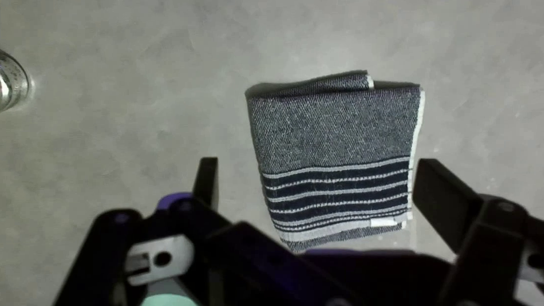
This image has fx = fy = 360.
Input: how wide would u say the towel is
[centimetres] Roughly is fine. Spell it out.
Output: twenty-three centimetres
